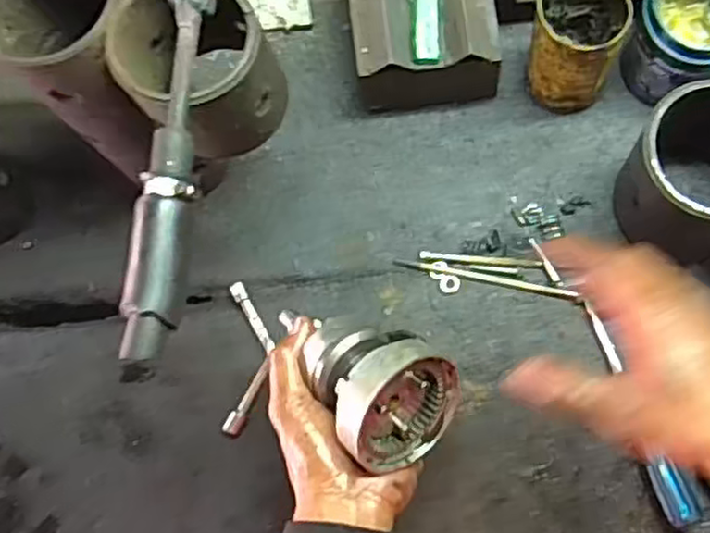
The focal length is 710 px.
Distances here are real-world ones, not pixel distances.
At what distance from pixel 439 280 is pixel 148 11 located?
0.299 m

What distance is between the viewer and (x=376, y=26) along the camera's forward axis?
59.0cm

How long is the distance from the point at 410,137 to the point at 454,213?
0.083 metres

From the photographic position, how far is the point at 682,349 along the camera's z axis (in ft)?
1.102

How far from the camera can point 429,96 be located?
65.8cm

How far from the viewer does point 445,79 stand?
0.650 meters

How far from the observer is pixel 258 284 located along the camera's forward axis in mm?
645

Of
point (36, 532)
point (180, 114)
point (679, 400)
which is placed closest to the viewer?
point (679, 400)

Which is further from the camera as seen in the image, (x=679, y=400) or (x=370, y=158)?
(x=370, y=158)

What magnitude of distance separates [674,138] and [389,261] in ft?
0.948

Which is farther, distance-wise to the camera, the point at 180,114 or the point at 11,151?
the point at 11,151

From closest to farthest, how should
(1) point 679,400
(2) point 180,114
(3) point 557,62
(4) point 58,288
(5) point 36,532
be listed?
(1) point 679,400
(2) point 180,114
(3) point 557,62
(5) point 36,532
(4) point 58,288

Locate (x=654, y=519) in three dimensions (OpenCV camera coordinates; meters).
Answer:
(0.245, 0.208, 0.544)

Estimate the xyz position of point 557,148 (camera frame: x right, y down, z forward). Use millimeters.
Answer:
(187, -109, 632)

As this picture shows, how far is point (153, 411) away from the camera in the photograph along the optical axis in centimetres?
64.7

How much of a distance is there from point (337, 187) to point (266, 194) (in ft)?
0.211

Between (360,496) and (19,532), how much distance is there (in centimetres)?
35.0

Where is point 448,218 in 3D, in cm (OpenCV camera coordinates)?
(8.5, -4.3, 63.1)

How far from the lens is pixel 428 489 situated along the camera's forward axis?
0.592m

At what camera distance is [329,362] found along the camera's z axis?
471mm

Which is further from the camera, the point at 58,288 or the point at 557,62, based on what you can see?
the point at 58,288

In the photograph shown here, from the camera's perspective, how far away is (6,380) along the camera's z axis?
2.174 ft

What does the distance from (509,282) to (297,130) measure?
0.788 ft
